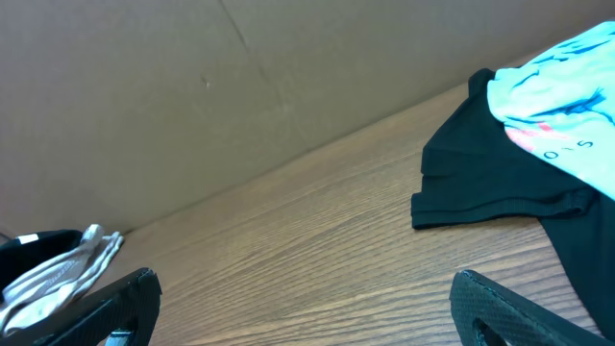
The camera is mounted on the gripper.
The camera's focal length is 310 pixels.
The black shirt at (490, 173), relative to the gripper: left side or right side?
Right
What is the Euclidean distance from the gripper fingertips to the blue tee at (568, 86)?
Approximately 41.2 centimetres
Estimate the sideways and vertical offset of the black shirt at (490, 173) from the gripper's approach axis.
19.6 centimetres to the right, then 6.8 centimetres down
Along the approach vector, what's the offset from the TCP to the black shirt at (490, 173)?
Approximately 22.9 centimetres
